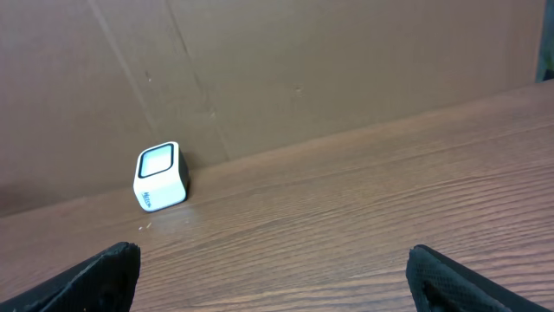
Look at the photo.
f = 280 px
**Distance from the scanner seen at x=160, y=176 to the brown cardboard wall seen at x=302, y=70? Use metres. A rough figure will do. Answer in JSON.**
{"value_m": 0.34}

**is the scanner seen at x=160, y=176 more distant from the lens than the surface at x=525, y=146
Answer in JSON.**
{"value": true}

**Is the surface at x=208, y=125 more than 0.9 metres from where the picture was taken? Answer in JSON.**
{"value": false}

